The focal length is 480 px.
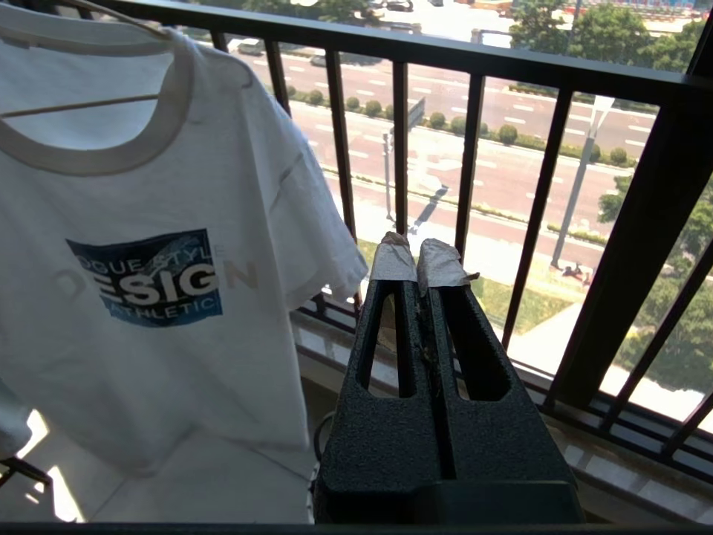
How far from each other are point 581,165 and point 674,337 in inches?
15.16

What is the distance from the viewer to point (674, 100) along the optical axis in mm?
596

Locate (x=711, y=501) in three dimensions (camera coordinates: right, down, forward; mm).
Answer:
(745, 490, 967)

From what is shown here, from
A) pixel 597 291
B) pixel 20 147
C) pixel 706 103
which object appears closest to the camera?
pixel 20 147

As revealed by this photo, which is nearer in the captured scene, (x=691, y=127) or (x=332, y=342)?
(x=691, y=127)

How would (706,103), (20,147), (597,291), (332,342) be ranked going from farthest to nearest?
(332,342)
(597,291)
(706,103)
(20,147)

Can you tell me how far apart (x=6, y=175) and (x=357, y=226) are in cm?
76.4

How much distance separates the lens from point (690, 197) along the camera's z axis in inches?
26.37

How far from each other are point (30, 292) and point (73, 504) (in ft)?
3.850

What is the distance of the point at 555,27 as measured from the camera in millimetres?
657

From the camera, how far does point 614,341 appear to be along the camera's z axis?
911mm

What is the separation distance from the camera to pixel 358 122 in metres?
0.922

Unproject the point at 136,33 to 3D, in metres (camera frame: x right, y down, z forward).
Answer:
(-0.175, -0.186, 0.386)

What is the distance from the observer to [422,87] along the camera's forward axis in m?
0.800

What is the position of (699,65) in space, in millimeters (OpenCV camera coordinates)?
(426, -251, 575)

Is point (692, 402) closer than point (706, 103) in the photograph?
No

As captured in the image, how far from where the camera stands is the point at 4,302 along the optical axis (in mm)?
457

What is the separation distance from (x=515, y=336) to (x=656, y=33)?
2.154ft

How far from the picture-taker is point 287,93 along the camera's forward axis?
0.956 metres

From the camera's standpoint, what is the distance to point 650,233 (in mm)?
734

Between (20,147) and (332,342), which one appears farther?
(332,342)

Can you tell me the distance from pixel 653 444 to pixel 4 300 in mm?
1170

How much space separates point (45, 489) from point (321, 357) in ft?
2.842
